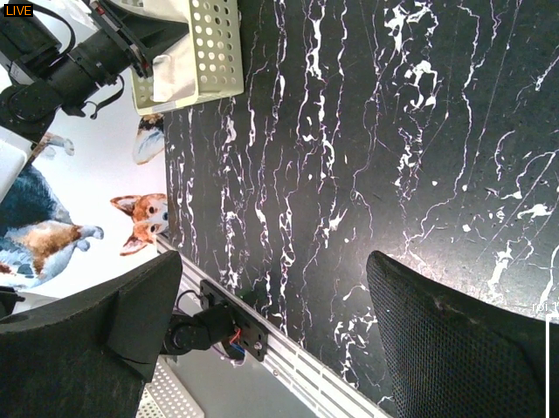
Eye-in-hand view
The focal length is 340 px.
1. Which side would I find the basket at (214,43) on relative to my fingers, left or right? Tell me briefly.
Left, no doubt.
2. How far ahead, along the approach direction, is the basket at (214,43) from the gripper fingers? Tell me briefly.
36.6 centimetres forward.
